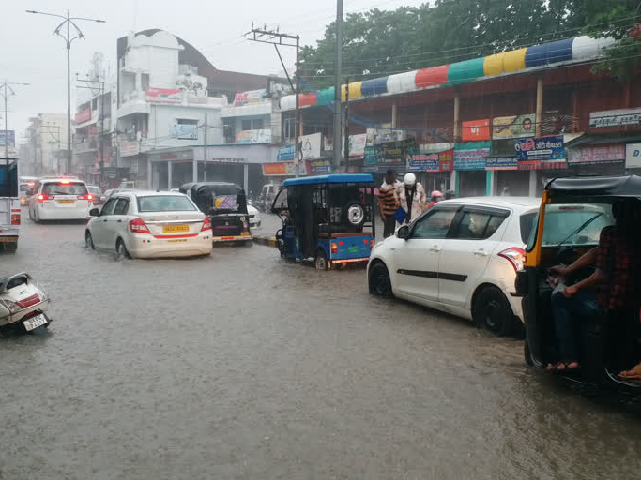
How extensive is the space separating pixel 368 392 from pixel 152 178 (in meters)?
60.2

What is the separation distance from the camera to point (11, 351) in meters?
6.61

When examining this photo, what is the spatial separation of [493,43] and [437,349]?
30200mm

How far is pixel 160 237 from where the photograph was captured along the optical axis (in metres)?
13.4

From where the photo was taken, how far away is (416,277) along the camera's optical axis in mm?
8730

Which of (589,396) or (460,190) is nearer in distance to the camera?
(589,396)

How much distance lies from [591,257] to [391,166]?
30.5m

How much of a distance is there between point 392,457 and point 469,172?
2919cm

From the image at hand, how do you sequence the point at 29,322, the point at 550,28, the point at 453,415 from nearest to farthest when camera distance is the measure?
1. the point at 453,415
2. the point at 29,322
3. the point at 550,28

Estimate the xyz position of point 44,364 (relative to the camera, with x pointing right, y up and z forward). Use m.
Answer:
(-2.52, -1.13, 6.12)

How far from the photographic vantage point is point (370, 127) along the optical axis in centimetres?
3833

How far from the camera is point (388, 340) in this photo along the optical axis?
23.4 ft

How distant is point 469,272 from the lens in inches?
301

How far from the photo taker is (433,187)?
34462mm

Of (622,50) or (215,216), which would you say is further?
(622,50)

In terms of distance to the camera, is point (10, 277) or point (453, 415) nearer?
point (453, 415)

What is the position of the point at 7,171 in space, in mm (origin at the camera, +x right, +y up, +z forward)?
(-7111, 1570, 15265)

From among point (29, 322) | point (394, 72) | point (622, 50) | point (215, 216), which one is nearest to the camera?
point (29, 322)

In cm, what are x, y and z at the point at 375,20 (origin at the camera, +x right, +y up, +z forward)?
(359, 1426, 4381)

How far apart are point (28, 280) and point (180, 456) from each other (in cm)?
410

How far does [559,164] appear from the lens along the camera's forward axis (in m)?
26.8

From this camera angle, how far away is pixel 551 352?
5587 millimetres

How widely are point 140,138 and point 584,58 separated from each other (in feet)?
146
